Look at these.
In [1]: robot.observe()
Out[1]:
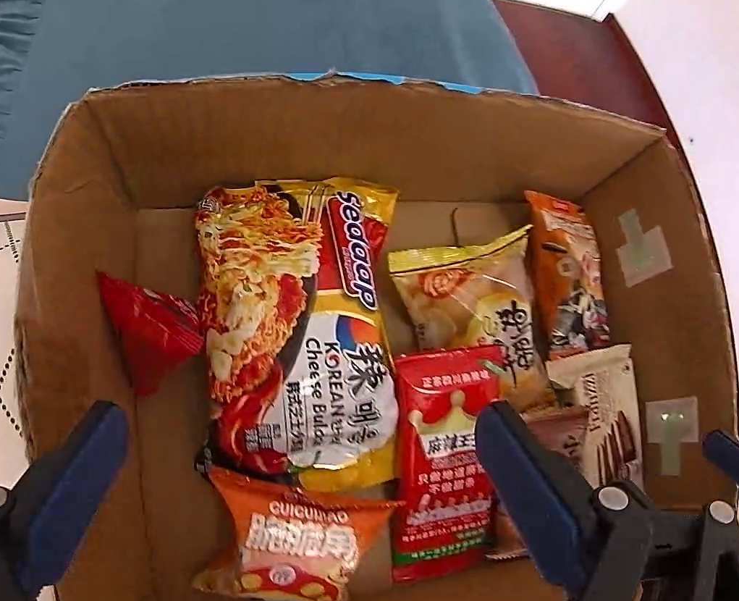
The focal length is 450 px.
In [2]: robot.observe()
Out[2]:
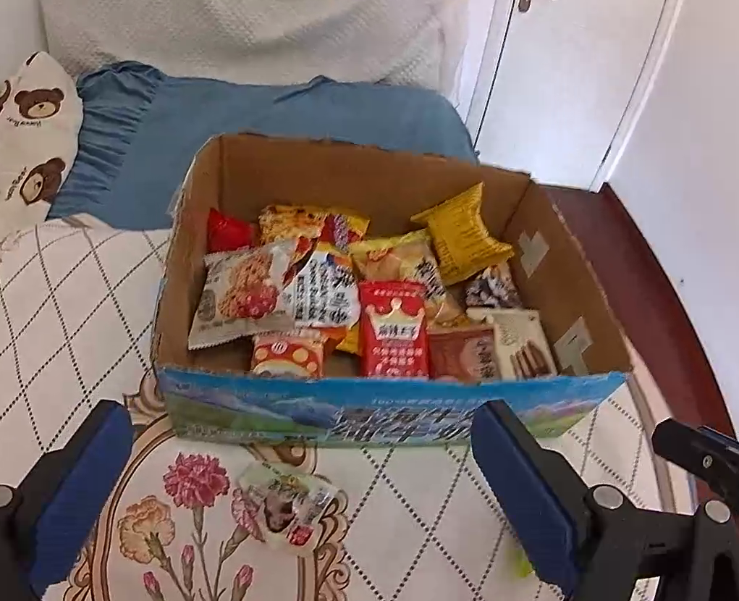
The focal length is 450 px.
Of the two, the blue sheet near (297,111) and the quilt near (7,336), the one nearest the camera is the quilt.
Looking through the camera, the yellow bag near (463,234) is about 412 mm away.
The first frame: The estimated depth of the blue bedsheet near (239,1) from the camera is 706 mm.
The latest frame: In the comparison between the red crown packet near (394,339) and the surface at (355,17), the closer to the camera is the red crown packet near (394,339).
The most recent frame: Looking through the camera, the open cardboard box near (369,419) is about 279 mm away.
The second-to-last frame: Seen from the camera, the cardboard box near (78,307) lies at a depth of 149 mm.
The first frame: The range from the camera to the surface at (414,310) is 235 mm.
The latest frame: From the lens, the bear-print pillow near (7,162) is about 861 mm away.
